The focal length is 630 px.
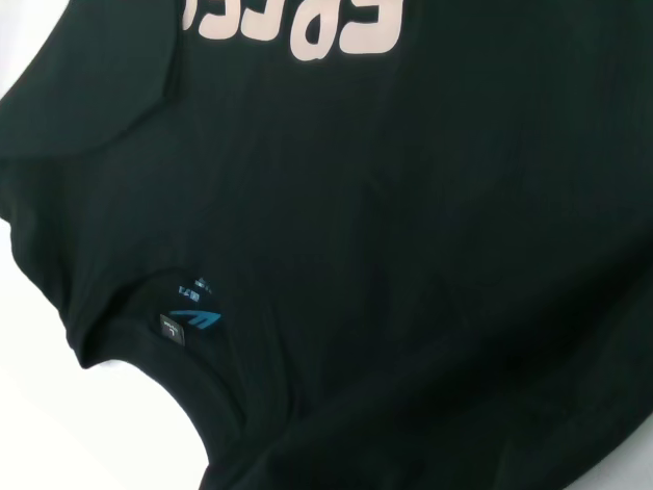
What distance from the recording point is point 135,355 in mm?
352

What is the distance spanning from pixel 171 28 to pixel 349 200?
19.3cm

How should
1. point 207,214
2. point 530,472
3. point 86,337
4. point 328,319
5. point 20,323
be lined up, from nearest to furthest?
point 530,472, point 328,319, point 207,214, point 86,337, point 20,323

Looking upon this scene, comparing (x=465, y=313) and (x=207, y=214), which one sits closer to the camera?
(x=465, y=313)

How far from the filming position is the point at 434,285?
9.15 inches

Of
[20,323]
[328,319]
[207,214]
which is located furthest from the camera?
[20,323]

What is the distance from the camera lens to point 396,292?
9.57 inches

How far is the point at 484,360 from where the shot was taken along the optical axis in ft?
0.705

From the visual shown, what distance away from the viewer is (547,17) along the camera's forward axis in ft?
0.721

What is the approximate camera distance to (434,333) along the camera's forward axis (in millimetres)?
229

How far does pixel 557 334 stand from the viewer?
0.662 ft

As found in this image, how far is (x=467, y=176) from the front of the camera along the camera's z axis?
0.231 metres

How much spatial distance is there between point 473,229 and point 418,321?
0.131 feet

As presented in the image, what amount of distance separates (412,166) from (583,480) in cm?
12.5

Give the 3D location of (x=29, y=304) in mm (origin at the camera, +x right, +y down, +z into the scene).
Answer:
(-216, 43, 465)

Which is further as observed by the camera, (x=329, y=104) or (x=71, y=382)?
(x=71, y=382)

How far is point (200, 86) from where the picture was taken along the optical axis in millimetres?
358

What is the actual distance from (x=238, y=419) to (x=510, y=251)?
0.489 ft

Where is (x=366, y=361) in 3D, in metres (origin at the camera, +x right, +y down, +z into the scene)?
(0.016, 0.046, 0.247)

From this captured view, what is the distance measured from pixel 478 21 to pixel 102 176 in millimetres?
270

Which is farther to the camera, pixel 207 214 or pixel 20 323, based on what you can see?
pixel 20 323

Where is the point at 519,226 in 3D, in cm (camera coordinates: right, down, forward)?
(6.5, -0.6, 21.4)

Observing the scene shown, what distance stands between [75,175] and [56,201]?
0.087ft
